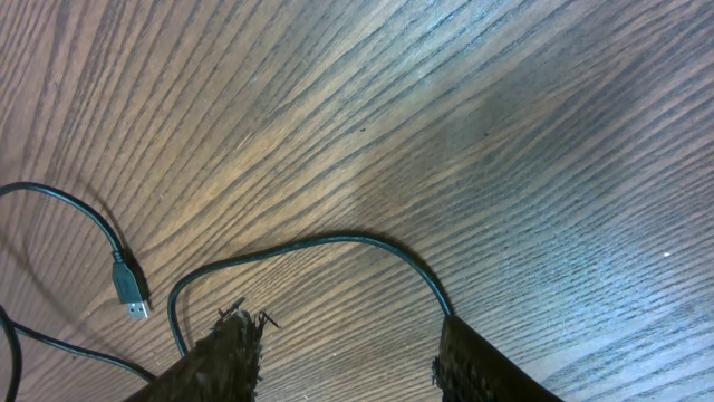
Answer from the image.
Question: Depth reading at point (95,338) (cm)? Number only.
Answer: 27.4

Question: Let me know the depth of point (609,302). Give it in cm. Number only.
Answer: 14.6

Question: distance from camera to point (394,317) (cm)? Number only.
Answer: 18.1

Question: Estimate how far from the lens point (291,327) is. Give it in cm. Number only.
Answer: 20.6

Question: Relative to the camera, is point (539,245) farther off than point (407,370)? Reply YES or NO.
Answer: NO

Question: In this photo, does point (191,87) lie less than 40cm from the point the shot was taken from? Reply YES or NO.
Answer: YES

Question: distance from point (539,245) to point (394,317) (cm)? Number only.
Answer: 7.7

